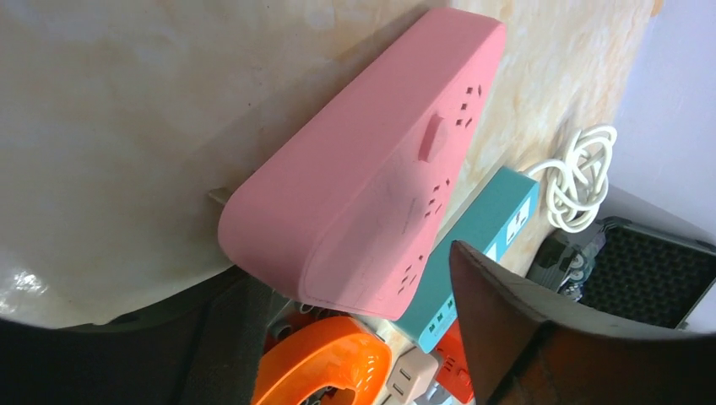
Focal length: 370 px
Dragging the light blue power strip at (x=488, y=227) to the right in the image: away from the centre or toward the centre?
A. toward the centre B. away from the centre
-> B. away from the centre
To place a cup beside the light blue power strip at (x=488, y=227) on the side away from the pink power strip at (x=332, y=217), should it go left or right of the light blue power strip at (x=488, y=227) in the image?
A. right B. left
-> A. right
If they were exactly equal in size, which would fill less of the frame: the light blue power strip at (x=488, y=227) or the pink power strip at (x=332, y=217)?
A. the pink power strip B. the light blue power strip
-> B. the light blue power strip
Would the lens need a shorter focus distance for the pink power strip at (x=332, y=217) than for the light blue power strip at (x=488, y=227)?
A. yes B. no
-> A. yes
